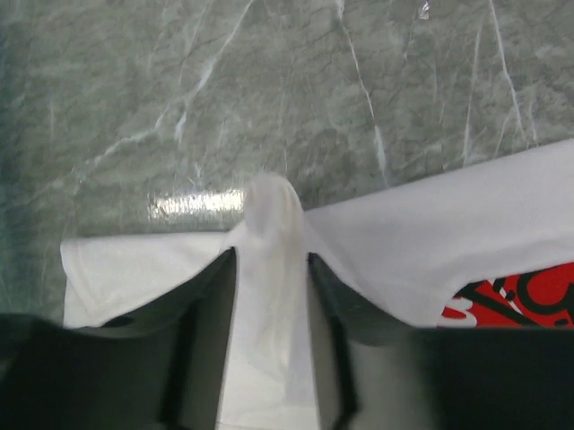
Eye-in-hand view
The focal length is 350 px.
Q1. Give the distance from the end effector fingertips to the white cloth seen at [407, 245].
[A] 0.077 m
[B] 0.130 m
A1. B

